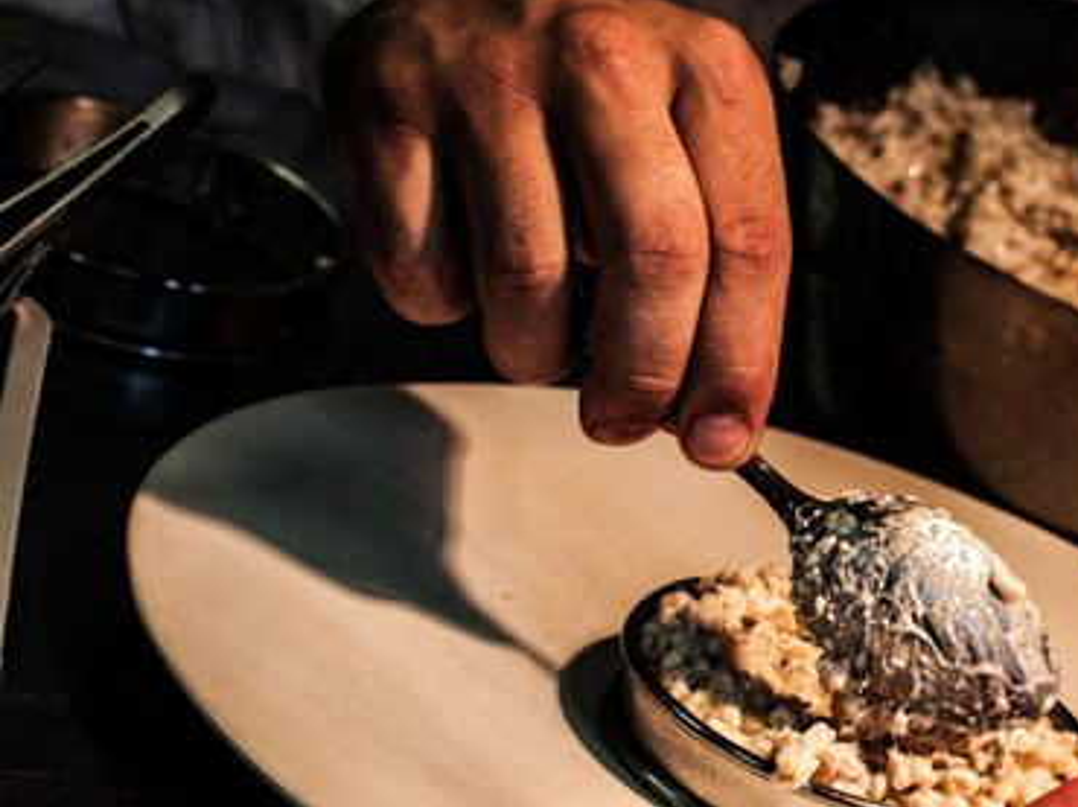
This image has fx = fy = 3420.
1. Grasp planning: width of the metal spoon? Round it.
I'd estimate 4 centimeters.
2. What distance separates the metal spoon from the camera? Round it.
It's roughly 65 centimeters from the lens.
